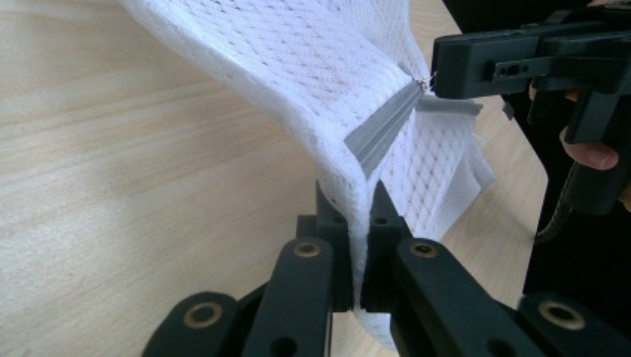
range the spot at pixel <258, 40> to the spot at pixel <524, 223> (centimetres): 34.7
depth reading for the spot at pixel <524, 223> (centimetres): 35.3
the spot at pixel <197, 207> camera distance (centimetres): 12.1
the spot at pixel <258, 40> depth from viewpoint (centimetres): 15.3
